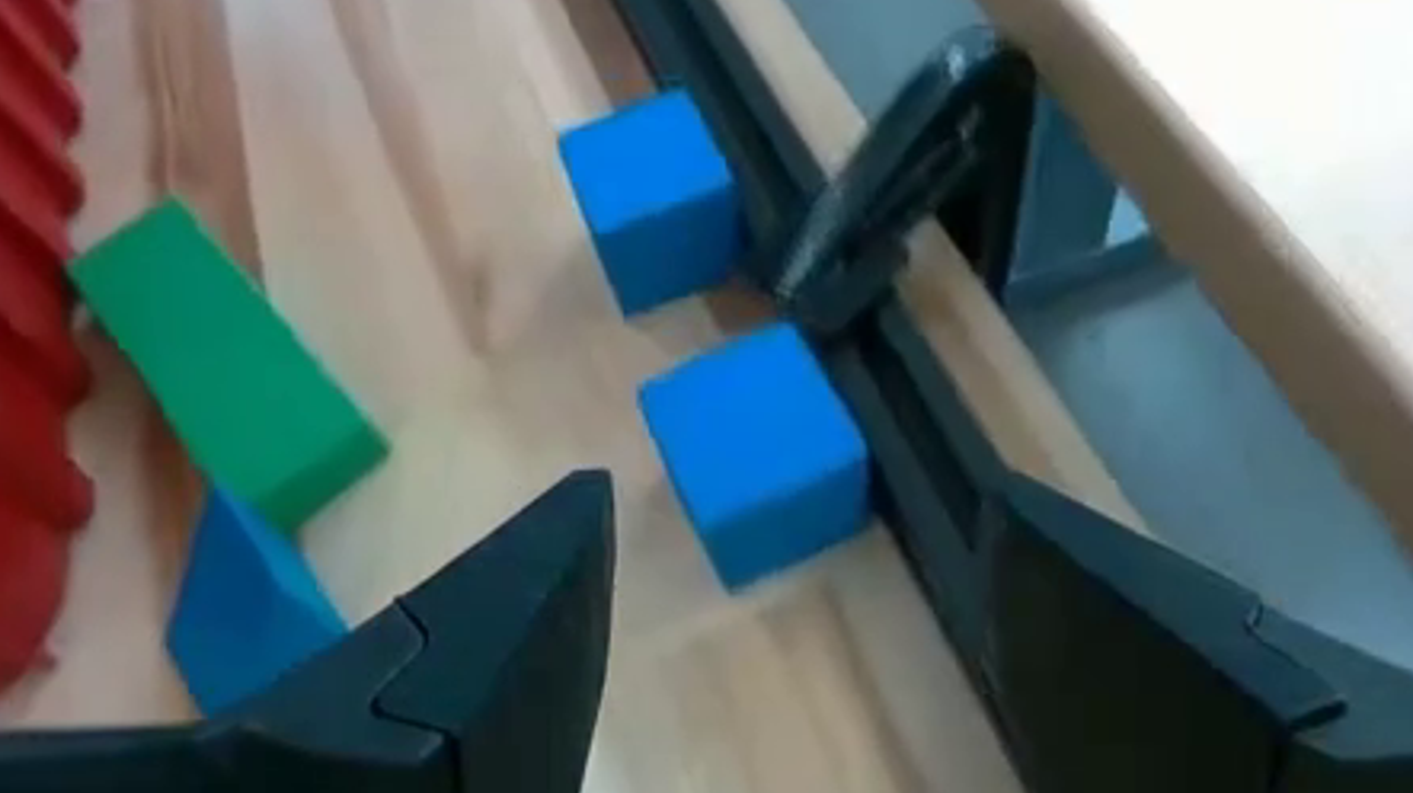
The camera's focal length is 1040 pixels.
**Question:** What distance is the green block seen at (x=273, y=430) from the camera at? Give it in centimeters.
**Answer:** 20.6 centimeters

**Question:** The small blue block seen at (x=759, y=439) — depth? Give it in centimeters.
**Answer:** 17.3 centimeters

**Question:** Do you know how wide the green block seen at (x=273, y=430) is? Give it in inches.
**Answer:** 1.1 inches

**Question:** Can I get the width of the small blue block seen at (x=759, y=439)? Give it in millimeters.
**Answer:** 31 millimeters

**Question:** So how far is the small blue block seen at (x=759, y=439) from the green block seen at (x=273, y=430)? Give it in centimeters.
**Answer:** 10.1 centimeters

